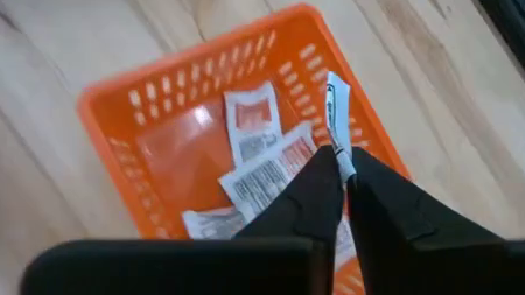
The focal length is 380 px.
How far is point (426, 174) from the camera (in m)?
0.25
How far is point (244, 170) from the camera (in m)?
0.20
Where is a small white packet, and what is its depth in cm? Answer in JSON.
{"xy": [252, 113], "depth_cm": 20.9}
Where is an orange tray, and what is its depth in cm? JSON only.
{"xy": [151, 111], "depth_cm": 17.1}
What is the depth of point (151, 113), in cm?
17.3
